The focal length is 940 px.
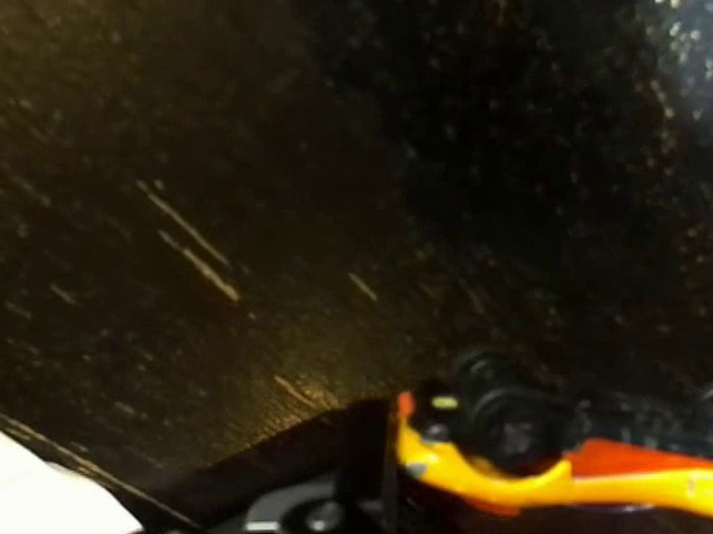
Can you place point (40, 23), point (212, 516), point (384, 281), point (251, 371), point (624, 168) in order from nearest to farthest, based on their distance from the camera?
1. point (40, 23)
2. point (624, 168)
3. point (384, 281)
4. point (251, 371)
5. point (212, 516)

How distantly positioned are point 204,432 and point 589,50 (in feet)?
0.43

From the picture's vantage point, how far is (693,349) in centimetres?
20.7

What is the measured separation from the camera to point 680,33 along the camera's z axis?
149 mm

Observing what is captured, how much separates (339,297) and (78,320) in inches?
2.13

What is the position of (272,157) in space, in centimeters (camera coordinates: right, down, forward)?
(-1.4, -1.9, 16.7)

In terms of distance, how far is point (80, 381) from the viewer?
0.21 m

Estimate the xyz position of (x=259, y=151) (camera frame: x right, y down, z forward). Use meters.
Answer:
(-0.017, -0.020, 0.166)

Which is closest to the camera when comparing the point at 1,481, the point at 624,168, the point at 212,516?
the point at 624,168

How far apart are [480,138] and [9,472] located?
147 mm

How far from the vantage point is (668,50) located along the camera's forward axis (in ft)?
0.49

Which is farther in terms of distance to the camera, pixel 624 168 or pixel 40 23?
pixel 624 168

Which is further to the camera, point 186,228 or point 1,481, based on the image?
point 1,481

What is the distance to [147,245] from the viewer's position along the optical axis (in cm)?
18.2

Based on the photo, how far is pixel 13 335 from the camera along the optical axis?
0.659 ft

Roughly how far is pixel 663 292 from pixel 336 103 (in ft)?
0.27

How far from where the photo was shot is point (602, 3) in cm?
14.5

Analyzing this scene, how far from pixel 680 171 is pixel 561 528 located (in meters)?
0.14

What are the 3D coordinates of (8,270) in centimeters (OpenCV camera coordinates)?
(-6.7, 0.1, 18.7)

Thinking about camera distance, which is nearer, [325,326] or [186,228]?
[186,228]

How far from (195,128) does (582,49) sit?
65 millimetres

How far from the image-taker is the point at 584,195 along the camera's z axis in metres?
0.17

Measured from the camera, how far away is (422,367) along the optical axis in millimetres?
211
